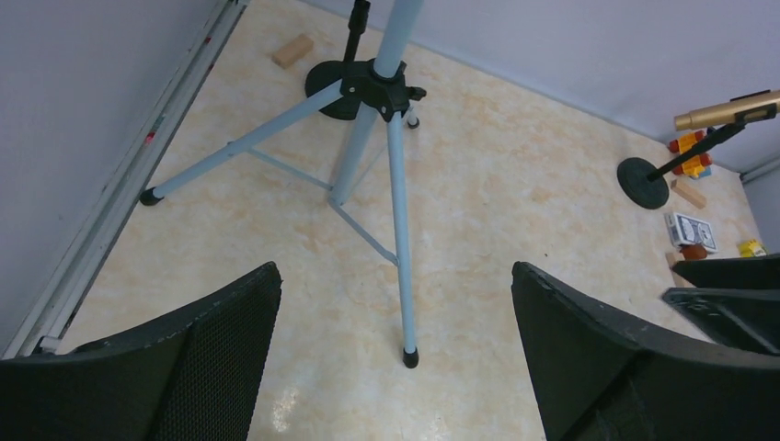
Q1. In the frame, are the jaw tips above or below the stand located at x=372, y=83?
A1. Below

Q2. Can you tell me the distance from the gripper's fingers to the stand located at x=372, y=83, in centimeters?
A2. 21.6 centimeters

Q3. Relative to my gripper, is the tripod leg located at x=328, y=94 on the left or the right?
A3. Left

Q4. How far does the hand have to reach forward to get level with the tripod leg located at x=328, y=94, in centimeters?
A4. 21.9 centimeters

